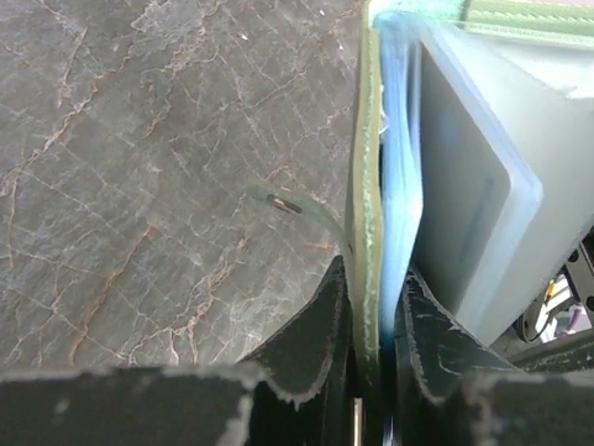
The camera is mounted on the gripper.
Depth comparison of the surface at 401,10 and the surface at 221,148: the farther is the surface at 221,148.
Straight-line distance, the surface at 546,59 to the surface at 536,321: 14.6 in.
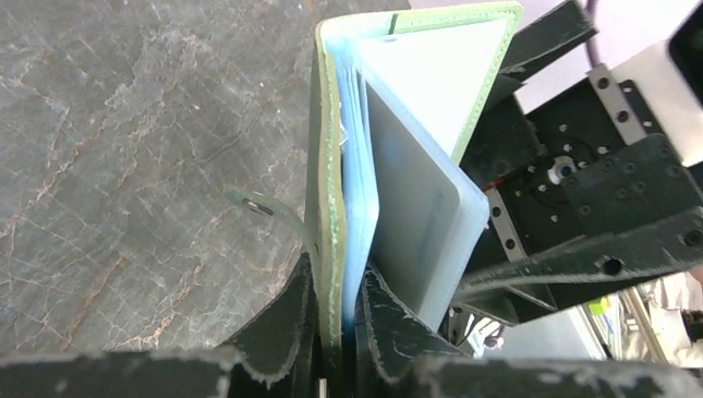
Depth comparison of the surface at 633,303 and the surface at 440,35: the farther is the surface at 633,303.
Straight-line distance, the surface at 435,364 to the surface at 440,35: 4.9 in.
